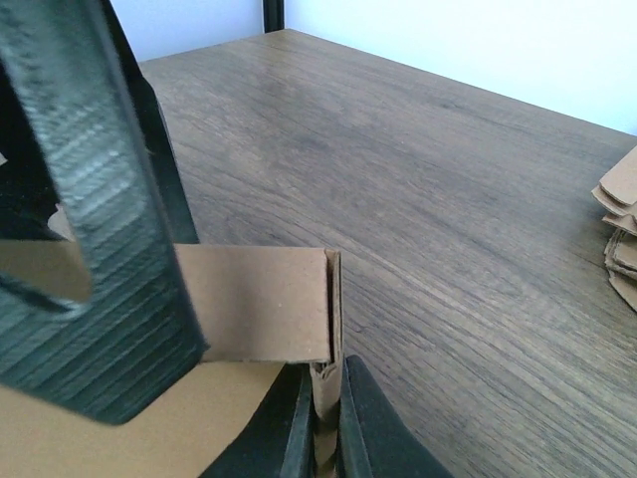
the camera and the point at x=523, y=57 less than 100 centimeters apart? (Y/N)
Y.

For this image, determine the depth of the point at x=388, y=63. (Unit: centimeters)
58.5 centimeters.

Who's farther from the camera here, the point at x=223, y=290 or the point at x=437, y=146?
The point at x=437, y=146.

